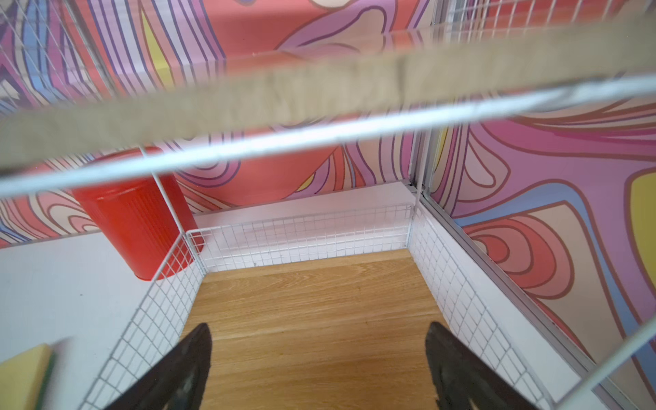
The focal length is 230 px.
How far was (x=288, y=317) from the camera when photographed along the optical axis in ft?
0.87

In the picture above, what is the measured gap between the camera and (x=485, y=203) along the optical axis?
0.36 meters

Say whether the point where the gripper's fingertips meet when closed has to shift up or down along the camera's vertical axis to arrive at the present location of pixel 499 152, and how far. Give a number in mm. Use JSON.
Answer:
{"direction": "up", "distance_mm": 118}

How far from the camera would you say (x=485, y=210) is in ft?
1.19

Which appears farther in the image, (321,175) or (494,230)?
(321,175)

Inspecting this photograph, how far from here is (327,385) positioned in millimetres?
210

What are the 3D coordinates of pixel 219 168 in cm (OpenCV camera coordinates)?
(-19.1, -6.6, 45.9)

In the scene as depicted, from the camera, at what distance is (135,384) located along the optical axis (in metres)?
0.07

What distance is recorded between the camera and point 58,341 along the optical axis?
273 mm

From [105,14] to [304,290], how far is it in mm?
462

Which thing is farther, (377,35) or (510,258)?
(377,35)

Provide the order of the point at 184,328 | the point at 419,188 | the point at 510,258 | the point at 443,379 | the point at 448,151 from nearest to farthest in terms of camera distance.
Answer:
1. the point at 443,379
2. the point at 184,328
3. the point at 510,258
4. the point at 448,151
5. the point at 419,188

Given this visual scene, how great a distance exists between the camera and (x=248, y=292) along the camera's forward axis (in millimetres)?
294

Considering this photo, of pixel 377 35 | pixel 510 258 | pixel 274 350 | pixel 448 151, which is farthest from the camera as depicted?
pixel 448 151

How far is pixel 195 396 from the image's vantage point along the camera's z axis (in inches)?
3.23

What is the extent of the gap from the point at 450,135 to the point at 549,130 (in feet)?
0.54

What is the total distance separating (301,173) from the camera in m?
0.48

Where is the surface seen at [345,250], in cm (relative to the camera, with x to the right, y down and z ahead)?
(4.7, 6.5, 34.4)

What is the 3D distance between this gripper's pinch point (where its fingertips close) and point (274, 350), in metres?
0.17

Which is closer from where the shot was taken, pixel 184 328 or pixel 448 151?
pixel 184 328

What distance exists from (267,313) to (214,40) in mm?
387

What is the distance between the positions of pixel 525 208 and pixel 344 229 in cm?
24.2

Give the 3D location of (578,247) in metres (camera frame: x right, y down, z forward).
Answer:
(0.282, 0.044, 0.244)

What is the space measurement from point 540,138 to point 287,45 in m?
0.37

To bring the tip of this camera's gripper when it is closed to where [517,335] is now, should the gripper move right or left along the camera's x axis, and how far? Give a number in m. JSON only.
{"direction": "right", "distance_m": 0.208}

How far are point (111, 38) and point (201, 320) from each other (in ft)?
1.34

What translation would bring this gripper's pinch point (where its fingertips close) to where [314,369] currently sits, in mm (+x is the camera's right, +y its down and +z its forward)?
(1, 99, 126)
